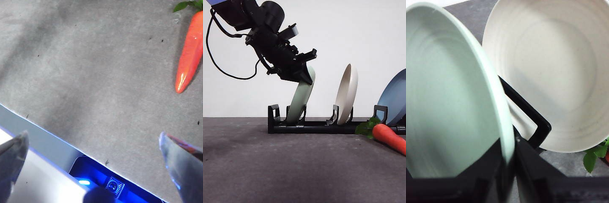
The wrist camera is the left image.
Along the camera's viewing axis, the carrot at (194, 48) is 30.8 centimetres out.
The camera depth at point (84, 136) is 36.4 centimetres.
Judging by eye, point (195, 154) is 10.2 centimetres from the camera.
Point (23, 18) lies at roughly 54.8 centimetres from the camera.
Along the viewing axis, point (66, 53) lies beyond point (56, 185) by 9.2 centimetres.
